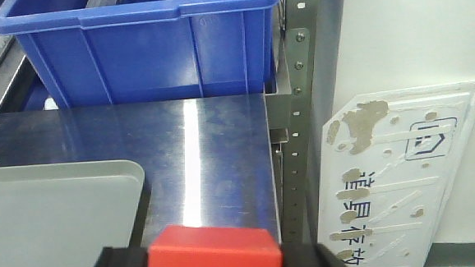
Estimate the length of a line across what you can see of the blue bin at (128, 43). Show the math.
Real size ≈ 31.4 cm
Edge pixels: (20, 43), (270, 43)
Size in pixels = 270 − 20 = 250 px
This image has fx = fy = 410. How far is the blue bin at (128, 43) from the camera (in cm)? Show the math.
Depth = focal length × real size ÷ size in pixels = 410 × 31.4 ÷ 250 = 51.5 cm
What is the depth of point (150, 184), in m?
0.454
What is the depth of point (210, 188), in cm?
43.6
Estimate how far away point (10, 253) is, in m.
0.403
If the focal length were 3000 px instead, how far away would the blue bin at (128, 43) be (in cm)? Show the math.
Depth = focal length × real size ÷ size in pixels = 3000 × 31.4 ÷ 250 = 376.8 cm
